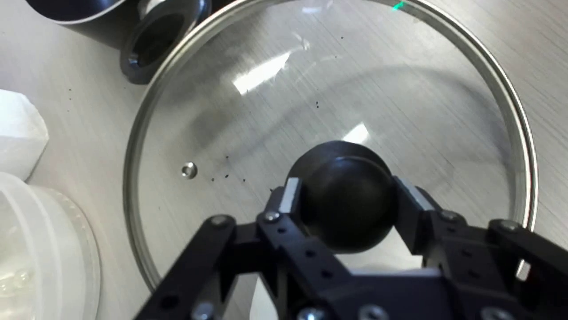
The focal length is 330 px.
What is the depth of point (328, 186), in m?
0.15
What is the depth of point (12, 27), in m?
0.50
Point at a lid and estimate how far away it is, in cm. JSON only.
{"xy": [294, 74], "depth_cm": 29.5}
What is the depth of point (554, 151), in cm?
21.3
